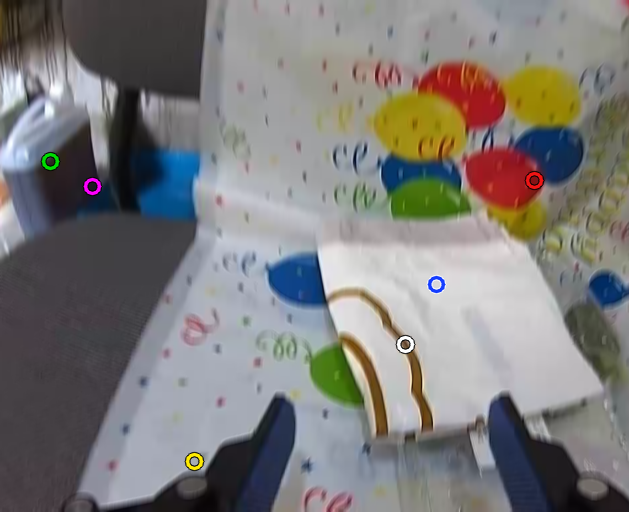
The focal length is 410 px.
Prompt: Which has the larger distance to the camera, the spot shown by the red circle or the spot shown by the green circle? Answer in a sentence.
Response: Of the spot shown by the red circle and the spot shown by the green circle, the one farther from the camera is the spot shown by the green circle.

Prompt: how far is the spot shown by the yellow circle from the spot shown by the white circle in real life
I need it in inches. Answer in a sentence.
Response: The distance of the spot shown by the white circle from the spot shown by the yellow circle is about 4.0 inches.

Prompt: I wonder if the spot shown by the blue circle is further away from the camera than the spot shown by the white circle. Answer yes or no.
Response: Yes

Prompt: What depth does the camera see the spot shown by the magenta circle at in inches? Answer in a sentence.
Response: The spot shown by the magenta circle is at a depth of 29.4 inches.

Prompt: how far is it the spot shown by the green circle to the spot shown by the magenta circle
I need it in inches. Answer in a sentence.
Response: The 3D distance between the spot shown by the green circle and the spot shown by the magenta circle comes to 6.0 inches.

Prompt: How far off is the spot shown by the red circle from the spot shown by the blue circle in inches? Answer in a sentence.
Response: The direct distance between the spot shown by the blue circle and the spot shown by the red circle works out to 4.3 inches.

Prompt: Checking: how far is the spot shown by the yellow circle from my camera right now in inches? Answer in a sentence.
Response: Along the camera's viewing axis, the spot shown by the yellow circle is 5.9 inches out.

